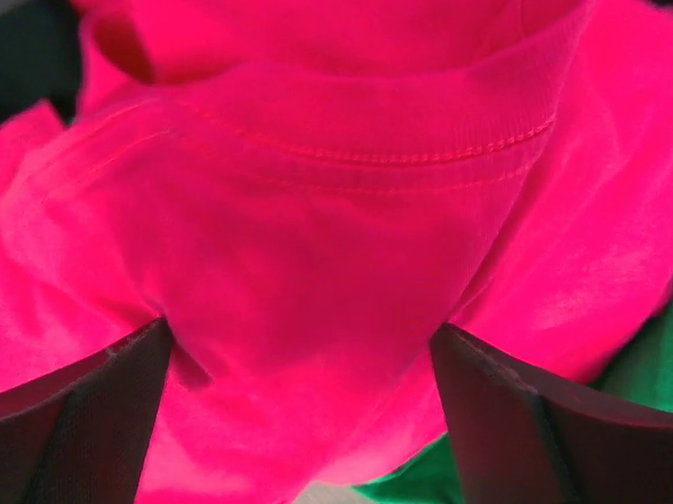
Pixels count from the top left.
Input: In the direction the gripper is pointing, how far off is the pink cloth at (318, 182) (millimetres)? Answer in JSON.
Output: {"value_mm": 25}
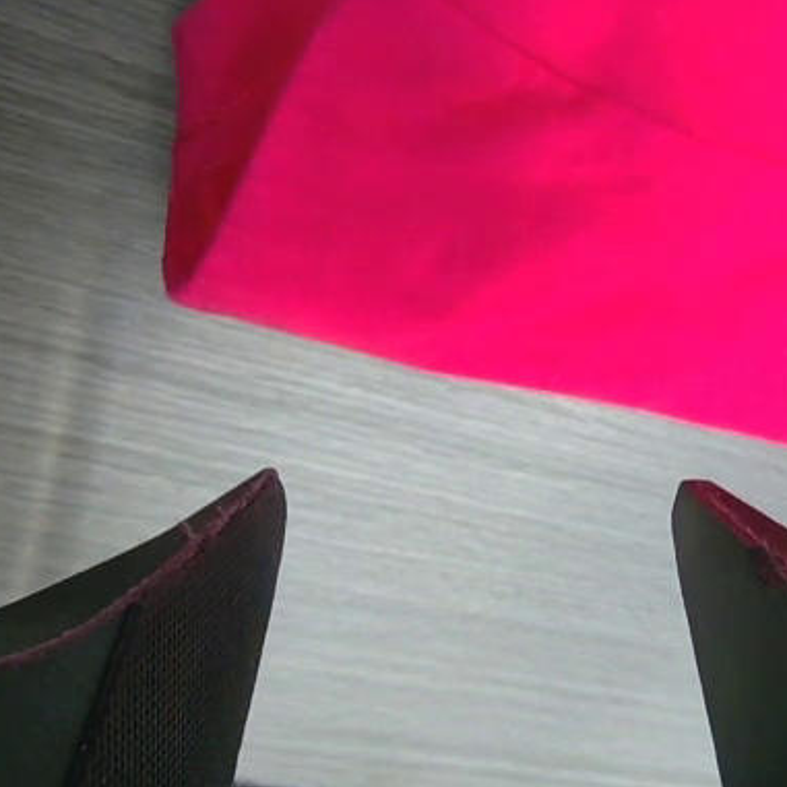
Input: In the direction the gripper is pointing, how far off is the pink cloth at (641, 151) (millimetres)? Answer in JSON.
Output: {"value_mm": 73}
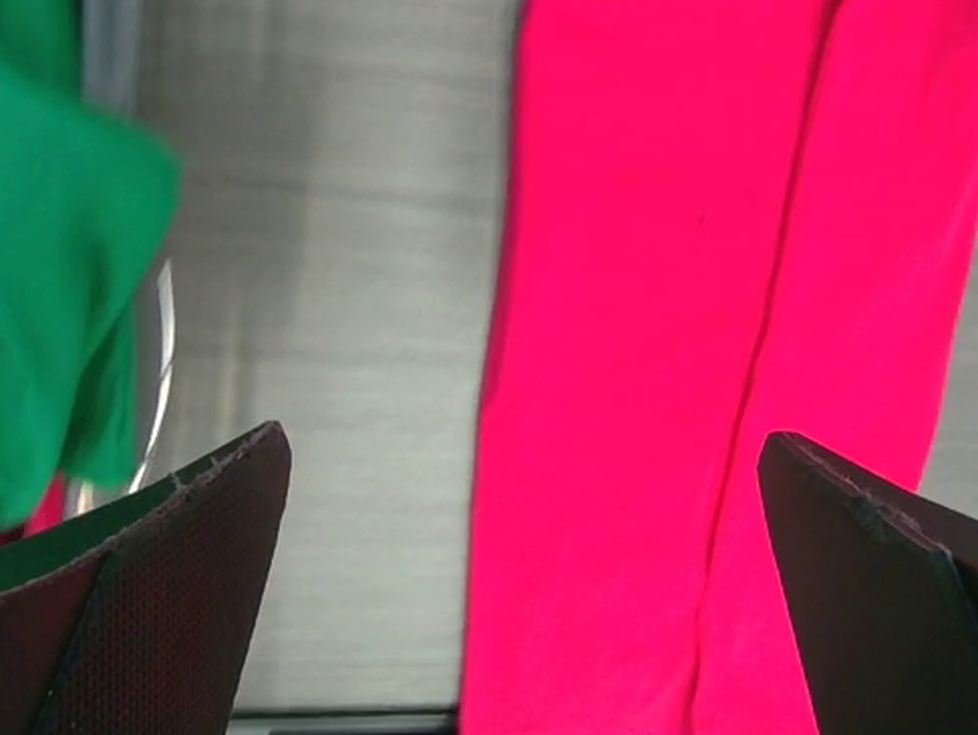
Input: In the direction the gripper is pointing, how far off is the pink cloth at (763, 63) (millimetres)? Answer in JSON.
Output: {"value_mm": 213}
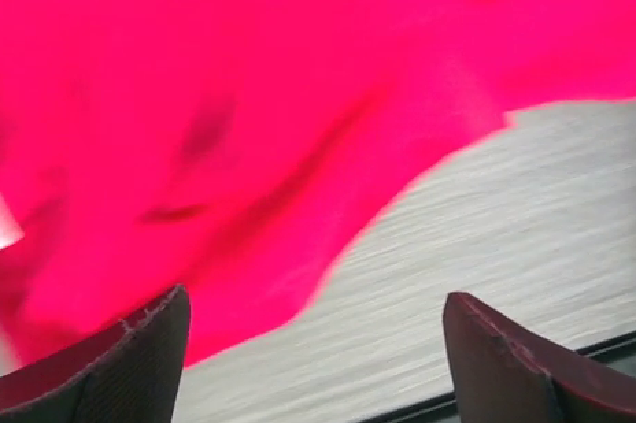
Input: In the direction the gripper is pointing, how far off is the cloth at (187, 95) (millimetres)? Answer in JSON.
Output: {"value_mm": 135}
